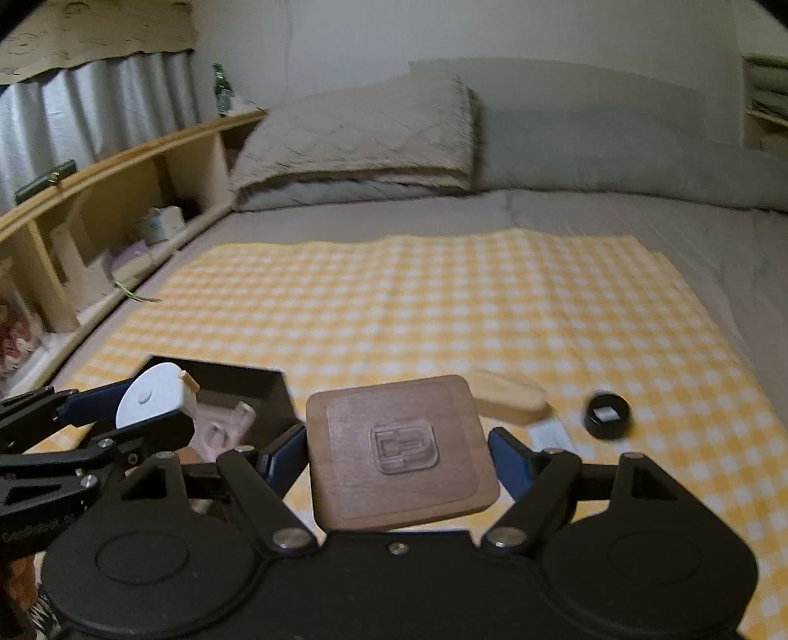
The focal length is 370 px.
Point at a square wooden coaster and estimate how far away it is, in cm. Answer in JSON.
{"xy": [398, 454], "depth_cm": 11.9}
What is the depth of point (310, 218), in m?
0.907
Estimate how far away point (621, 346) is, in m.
0.396
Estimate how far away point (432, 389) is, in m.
0.139
